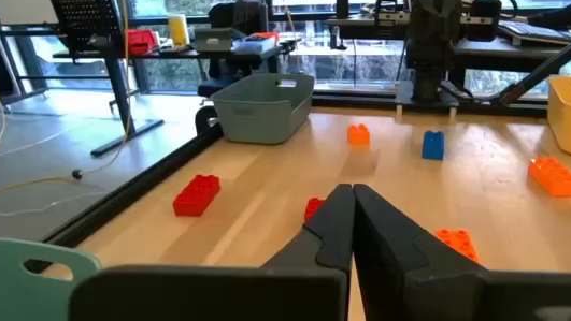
(1) If the blue block near x=432, y=145 and the red block near x=194, y=200 swapped places, which one would move rightward in the picture, the blue block near x=432, y=145 or the red block near x=194, y=200?
Solution: the red block
(2) Between the blue block near x=432, y=145 and the red block near x=194, y=200, which would min() with key set to pixel x return, the red block near x=194, y=200 or the blue block near x=432, y=145?
Solution: the red block
